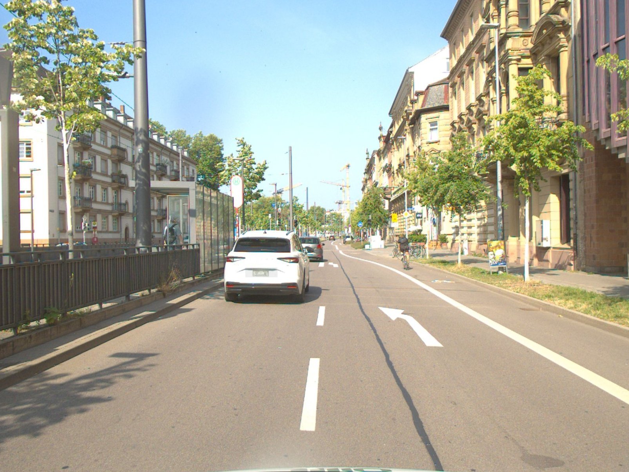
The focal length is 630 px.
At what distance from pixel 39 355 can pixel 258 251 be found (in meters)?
6.35

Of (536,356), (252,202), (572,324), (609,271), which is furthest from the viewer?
(252,202)

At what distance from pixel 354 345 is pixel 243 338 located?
5.68ft

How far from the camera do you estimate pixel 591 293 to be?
14933 mm

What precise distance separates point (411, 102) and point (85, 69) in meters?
62.2

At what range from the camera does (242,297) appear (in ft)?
44.6

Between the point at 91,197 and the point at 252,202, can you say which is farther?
the point at 91,197

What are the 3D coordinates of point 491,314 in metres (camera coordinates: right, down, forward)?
(3.56, 1.52, 12.84)

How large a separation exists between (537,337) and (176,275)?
8766 millimetres

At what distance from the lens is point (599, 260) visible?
21.6 metres

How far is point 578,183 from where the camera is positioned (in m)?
22.7

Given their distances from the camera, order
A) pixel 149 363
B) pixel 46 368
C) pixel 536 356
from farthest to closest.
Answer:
pixel 536 356 > pixel 149 363 > pixel 46 368

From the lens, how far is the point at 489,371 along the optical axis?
23.9 ft

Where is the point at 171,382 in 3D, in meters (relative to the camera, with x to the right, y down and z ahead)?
(-1.50, 1.47, 6.66)

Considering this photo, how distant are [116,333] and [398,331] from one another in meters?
4.40

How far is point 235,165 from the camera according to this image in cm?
3120

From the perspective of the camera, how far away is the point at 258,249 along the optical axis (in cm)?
1331

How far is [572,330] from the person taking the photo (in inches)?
420

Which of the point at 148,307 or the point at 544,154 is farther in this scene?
the point at 544,154

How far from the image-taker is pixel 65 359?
299 inches

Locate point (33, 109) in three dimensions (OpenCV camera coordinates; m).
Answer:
(-4.86, -2.09, 10.89)

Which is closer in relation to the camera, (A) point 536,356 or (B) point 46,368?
(B) point 46,368

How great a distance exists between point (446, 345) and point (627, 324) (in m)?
3.80
